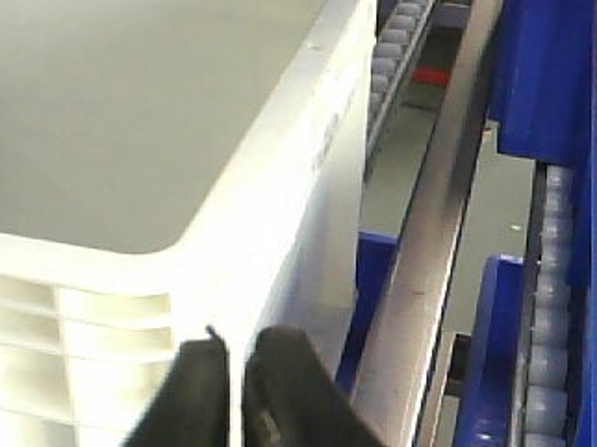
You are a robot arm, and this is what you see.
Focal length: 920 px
| metal rail position in the image | (425,249) |
